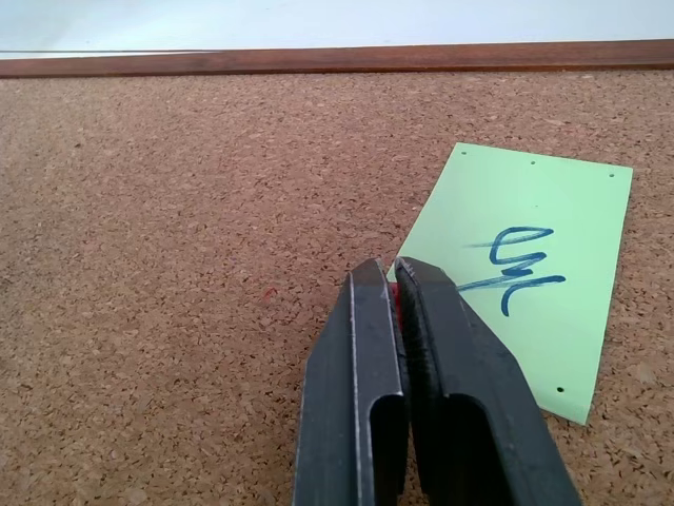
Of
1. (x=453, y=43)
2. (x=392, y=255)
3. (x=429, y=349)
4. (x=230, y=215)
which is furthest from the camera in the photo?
(x=453, y=43)

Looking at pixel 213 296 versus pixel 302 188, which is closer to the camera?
pixel 213 296

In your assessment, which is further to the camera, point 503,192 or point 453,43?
point 453,43

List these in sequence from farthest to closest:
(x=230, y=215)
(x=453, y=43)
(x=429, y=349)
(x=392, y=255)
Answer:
1. (x=453, y=43)
2. (x=230, y=215)
3. (x=392, y=255)
4. (x=429, y=349)

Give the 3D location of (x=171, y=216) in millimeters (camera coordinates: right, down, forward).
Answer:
(-57, -12, 146)

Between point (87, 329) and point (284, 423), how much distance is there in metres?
0.069

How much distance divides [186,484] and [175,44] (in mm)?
249

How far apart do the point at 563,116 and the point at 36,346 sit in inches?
7.34

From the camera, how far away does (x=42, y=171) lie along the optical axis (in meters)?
0.177

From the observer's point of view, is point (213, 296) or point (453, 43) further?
point (453, 43)

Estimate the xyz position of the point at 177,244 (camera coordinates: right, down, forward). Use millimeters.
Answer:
(-51, -3, 137)

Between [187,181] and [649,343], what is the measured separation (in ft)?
0.489

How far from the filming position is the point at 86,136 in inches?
7.46

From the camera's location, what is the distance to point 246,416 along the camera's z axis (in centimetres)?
9.9

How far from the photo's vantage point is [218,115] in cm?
18.1

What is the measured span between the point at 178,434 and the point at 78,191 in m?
0.114

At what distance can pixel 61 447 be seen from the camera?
0.102 m

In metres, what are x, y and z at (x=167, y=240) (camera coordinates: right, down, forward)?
(-0.055, -0.004, 0.139)

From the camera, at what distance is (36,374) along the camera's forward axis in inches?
4.55

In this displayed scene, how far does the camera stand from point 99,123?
0.194 meters

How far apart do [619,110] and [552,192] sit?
0.048 m

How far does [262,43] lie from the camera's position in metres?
0.233

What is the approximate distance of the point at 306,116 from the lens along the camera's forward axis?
0.556ft
